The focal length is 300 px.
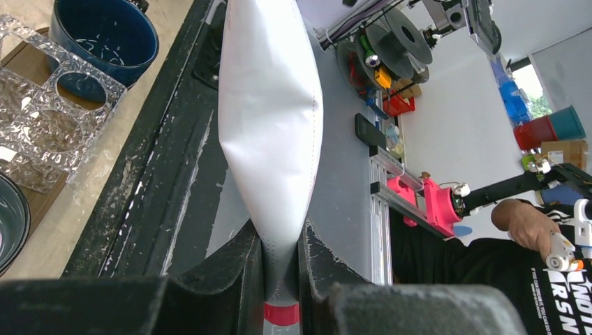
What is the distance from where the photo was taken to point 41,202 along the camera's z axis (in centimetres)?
28.2

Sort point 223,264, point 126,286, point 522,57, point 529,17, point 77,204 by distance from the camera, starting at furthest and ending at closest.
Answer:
point 522,57
point 529,17
point 77,204
point 223,264
point 126,286

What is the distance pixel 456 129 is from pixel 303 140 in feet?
10.143

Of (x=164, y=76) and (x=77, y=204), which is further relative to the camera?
(x=164, y=76)

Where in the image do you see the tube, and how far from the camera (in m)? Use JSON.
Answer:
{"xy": [271, 118], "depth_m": 0.091}

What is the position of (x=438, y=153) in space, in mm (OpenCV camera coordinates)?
(1305, -147, 2822)

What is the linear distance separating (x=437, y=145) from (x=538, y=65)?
116.3 centimetres

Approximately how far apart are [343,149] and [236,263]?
66.6 centimetres

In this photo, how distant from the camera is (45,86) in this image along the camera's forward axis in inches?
9.53

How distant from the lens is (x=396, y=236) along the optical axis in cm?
95.7

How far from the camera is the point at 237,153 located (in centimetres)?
9.7

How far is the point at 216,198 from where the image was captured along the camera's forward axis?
0.441 m

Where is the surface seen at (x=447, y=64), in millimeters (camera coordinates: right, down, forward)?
(1529, -1083, 3106)

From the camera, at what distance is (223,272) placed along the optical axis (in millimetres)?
77

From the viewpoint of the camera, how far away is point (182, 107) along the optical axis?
1.479 feet

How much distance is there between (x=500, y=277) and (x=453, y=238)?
22.1 cm

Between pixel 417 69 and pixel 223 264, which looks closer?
pixel 223 264

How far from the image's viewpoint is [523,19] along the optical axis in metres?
2.534
